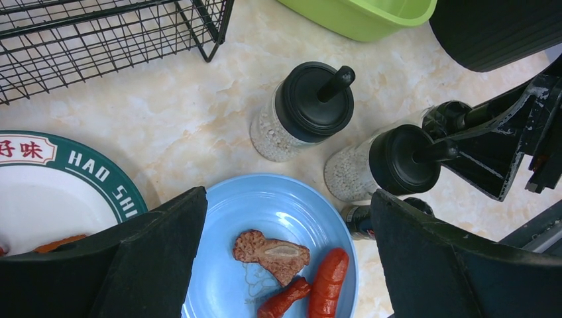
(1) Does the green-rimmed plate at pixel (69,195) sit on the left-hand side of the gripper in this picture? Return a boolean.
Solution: True
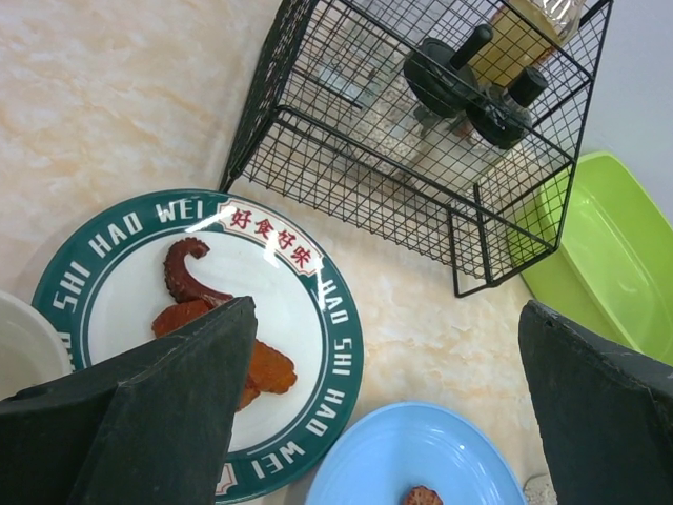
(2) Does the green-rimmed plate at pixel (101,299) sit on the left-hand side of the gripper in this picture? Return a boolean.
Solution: True
